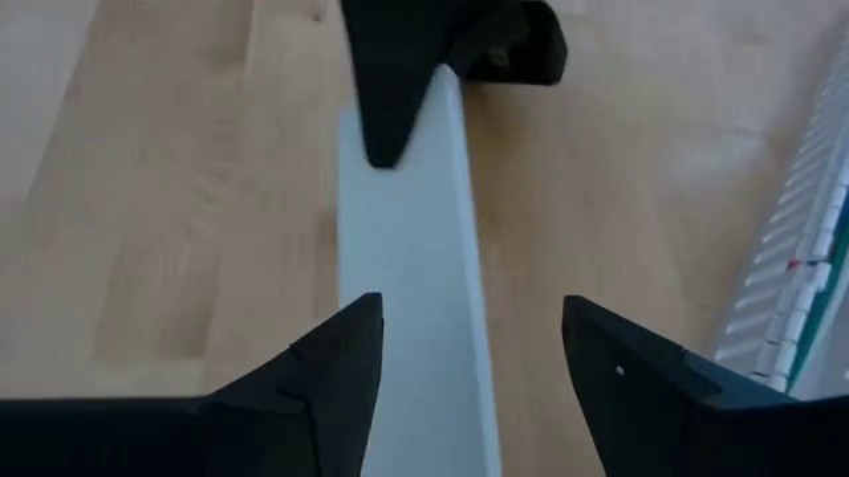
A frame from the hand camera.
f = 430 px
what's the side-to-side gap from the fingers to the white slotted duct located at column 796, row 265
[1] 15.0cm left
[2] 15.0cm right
2

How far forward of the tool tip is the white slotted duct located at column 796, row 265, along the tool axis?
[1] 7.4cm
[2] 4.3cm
1

